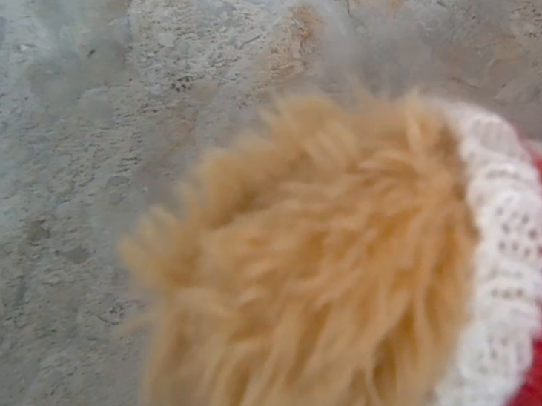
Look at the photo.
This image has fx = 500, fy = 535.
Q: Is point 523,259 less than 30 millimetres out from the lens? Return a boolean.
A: false
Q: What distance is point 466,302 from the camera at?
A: It's roughly 59 millimetres from the lens.
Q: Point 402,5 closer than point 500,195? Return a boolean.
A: false
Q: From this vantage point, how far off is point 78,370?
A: Roughly 171 millimetres.
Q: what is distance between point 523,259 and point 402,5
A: My estimate is 140 millimetres.
